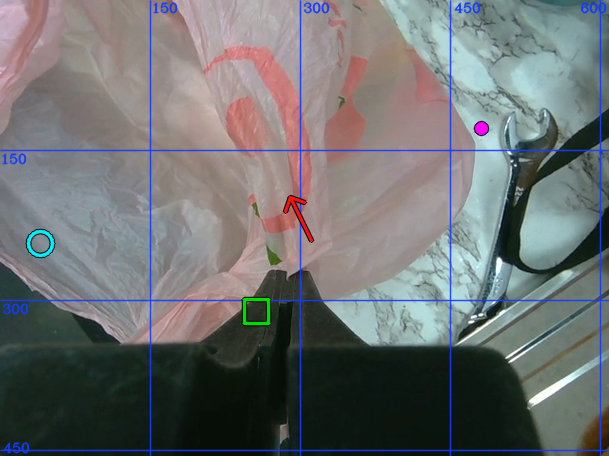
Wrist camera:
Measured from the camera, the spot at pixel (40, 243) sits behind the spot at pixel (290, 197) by 0.108 metres.
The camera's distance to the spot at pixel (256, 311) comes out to 0.099 metres.
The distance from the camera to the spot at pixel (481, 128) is 0.318 metres.
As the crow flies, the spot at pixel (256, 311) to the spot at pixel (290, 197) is 0.054 metres.
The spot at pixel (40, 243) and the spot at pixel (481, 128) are 0.350 metres apart.
